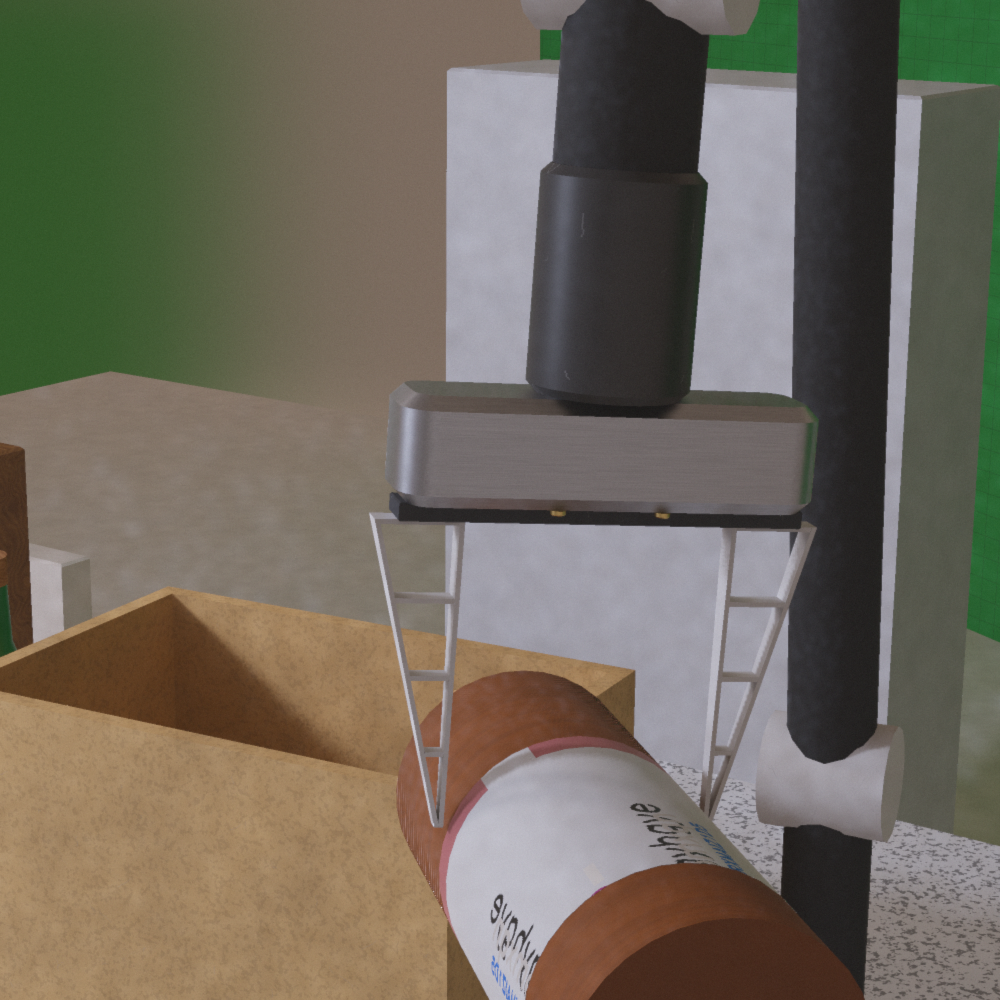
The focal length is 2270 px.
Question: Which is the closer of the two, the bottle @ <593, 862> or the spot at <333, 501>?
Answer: The bottle @ <593, 862>.

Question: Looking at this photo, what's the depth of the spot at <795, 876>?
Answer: Somewhere near 1151 millimeters.

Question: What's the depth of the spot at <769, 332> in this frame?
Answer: Its depth is about 2685 millimeters.

